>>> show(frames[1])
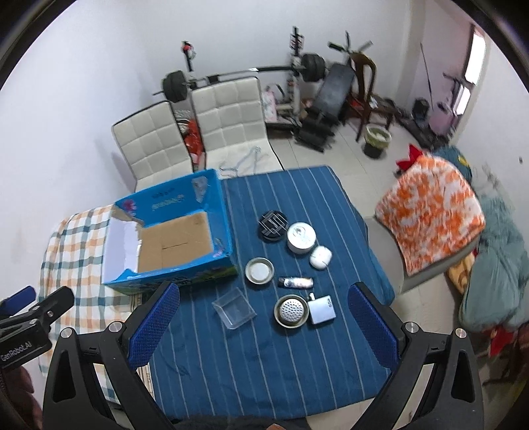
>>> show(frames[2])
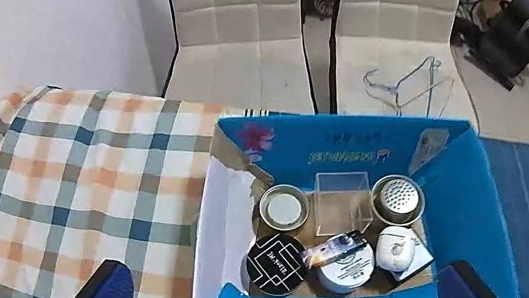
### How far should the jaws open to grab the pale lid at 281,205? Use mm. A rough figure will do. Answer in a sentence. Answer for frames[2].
A grasp on the pale lid at 281,205 requires a jaw opening of about 65mm.

